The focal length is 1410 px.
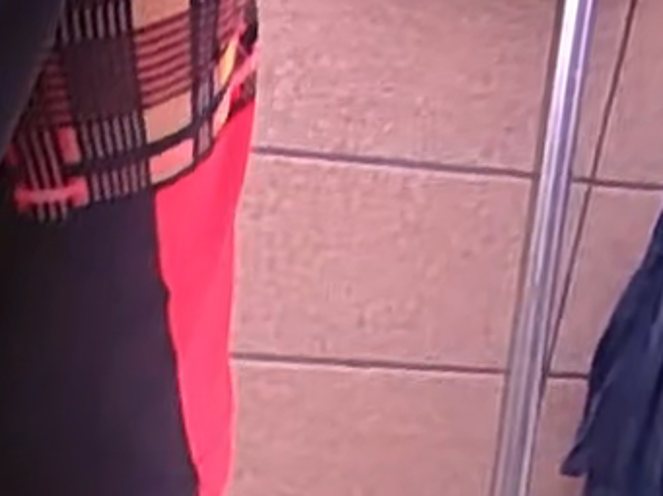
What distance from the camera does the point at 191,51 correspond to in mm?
280

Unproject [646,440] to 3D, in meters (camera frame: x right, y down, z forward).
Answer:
(0.225, 0.138, 1.014)

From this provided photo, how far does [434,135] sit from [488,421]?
0.754 feet

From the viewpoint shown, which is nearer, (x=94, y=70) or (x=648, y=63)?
(x=94, y=70)

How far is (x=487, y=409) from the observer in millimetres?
1096

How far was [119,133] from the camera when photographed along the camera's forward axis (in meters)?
0.271

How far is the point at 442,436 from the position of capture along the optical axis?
1119 mm

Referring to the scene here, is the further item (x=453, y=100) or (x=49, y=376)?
(x=453, y=100)

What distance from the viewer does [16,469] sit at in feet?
0.971

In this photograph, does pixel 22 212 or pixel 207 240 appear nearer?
pixel 22 212

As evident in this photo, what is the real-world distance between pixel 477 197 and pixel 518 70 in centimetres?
11.1

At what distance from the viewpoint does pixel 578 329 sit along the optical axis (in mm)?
1067

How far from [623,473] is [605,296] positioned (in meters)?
0.131

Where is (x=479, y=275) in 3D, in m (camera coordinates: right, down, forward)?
(0.110, 0.021, 1.058)

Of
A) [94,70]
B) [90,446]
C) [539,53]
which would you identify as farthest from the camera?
[539,53]

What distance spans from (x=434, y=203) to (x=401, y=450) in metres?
0.207

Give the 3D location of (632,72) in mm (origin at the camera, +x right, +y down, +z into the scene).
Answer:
(215, -125, 1027)

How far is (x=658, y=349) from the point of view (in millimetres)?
1001

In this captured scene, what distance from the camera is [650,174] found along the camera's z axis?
40.85 inches

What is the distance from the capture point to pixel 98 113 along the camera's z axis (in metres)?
0.268

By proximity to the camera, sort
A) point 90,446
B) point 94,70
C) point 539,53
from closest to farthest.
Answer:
point 94,70, point 90,446, point 539,53

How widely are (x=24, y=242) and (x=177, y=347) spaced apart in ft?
0.145

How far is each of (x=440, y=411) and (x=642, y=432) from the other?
17.2cm
